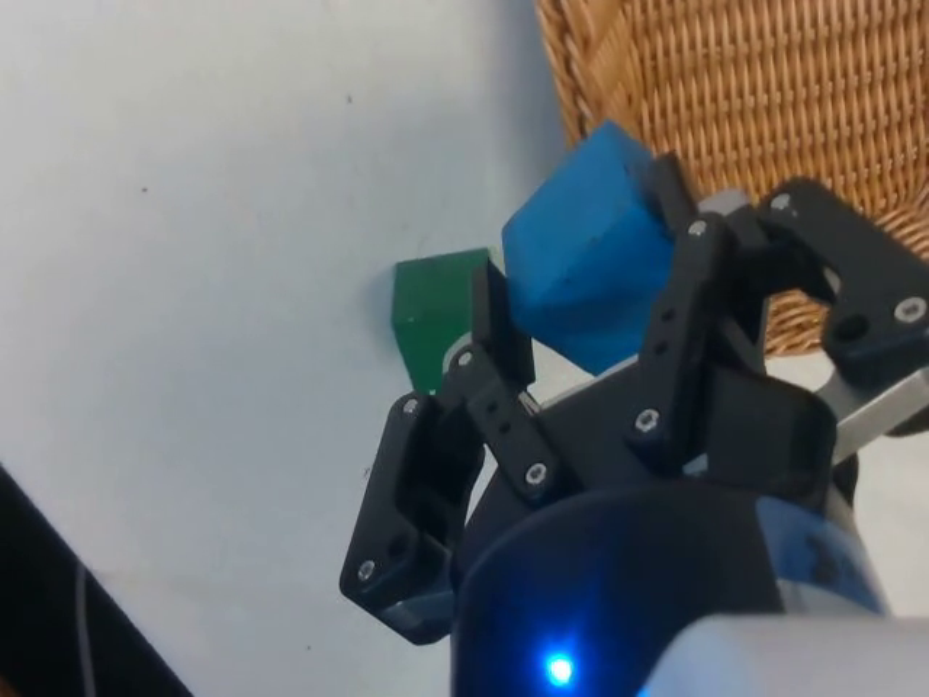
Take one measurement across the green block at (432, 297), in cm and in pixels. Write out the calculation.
Real size ≈ 6.7 cm
Edge pixels: (410, 379), (445, 254)
Size in the image = √((445 − 410)² + (379 − 254)²) = 130 px
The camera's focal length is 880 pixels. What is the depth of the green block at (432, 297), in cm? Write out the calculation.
Depth = focal length × real size ÷ size in the image = 880 × 6.7 ÷ 130 = 45.4 cm
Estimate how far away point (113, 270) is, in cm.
46.9
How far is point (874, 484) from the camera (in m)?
0.577
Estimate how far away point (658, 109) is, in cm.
39.4
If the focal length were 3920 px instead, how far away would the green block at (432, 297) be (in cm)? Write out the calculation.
Depth = focal length × real size ÷ size in the image = 3920 × 6.7 ÷ 130 = 202.0 cm
